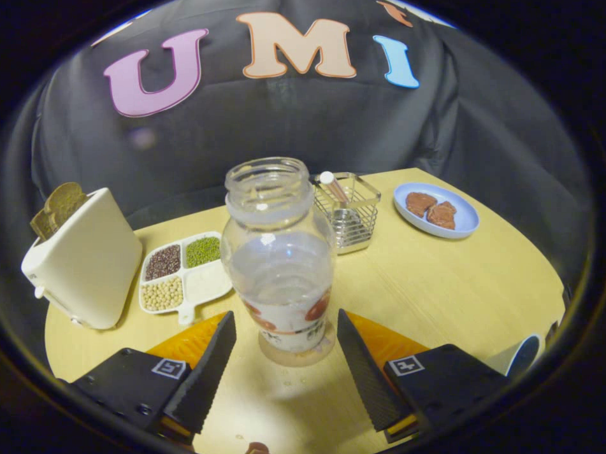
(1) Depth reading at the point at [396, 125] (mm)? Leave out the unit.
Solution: 652
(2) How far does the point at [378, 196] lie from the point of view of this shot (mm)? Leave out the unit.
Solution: 262
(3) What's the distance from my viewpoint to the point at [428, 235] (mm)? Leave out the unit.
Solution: 358
